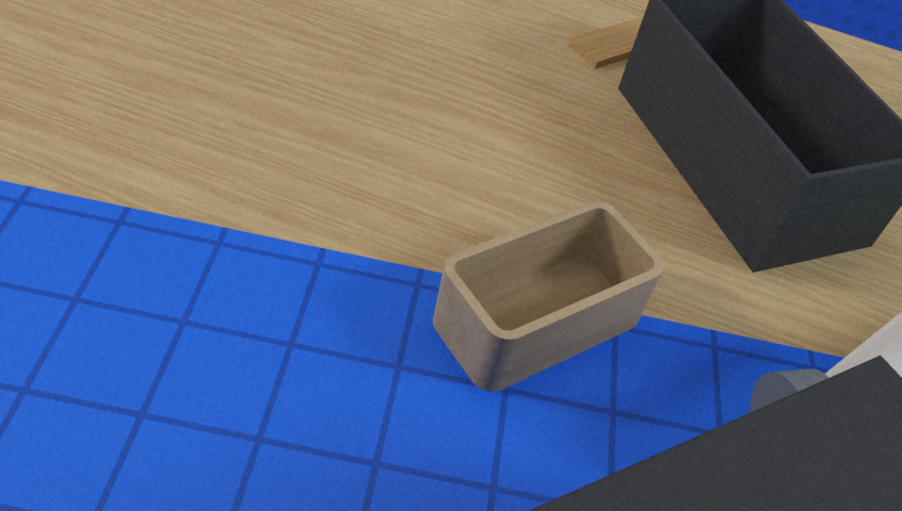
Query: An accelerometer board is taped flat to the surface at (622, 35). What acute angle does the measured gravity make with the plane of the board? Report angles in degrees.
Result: 90 deg
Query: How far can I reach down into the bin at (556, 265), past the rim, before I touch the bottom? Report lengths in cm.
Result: 2.6 cm
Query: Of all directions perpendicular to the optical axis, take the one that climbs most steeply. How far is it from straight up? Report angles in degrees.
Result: 48 deg
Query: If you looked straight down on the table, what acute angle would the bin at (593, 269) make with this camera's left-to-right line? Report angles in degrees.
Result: 32 deg
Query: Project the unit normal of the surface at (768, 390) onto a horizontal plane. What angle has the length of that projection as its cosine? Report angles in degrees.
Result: 0 deg
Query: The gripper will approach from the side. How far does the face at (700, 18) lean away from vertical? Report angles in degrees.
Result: 0 deg
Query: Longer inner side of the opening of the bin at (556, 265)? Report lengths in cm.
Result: 6.6 cm
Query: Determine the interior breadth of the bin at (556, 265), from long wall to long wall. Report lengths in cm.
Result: 3.2 cm
